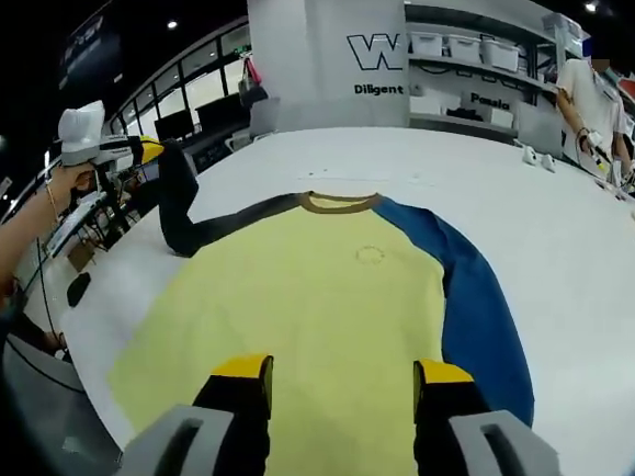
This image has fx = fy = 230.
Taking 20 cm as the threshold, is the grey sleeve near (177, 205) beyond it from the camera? Yes
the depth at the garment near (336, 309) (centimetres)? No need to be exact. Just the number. 21
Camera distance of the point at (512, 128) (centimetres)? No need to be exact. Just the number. 136
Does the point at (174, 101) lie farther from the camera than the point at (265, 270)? Yes
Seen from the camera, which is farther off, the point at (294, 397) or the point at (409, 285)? point at (409, 285)
